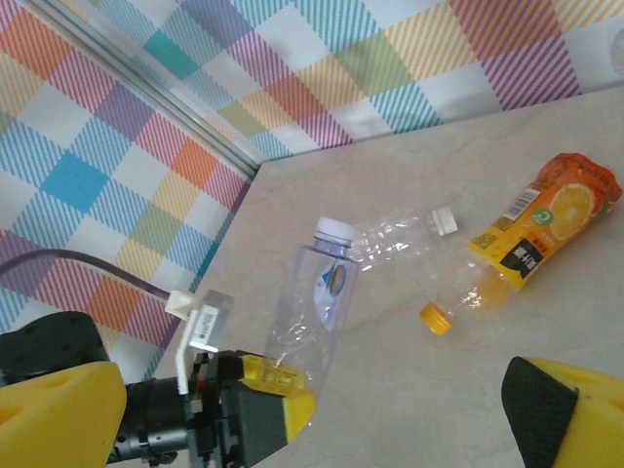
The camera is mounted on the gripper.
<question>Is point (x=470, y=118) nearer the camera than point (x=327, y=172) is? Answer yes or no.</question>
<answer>yes</answer>
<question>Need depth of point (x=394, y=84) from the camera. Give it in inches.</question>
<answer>approximately 21.4 inches</answer>
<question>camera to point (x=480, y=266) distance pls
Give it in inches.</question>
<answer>approximately 14.4 inches</answer>
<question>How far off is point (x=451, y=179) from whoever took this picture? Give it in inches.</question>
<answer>approximately 19.4 inches</answer>
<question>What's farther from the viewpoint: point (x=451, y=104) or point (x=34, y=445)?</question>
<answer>point (x=451, y=104)</answer>
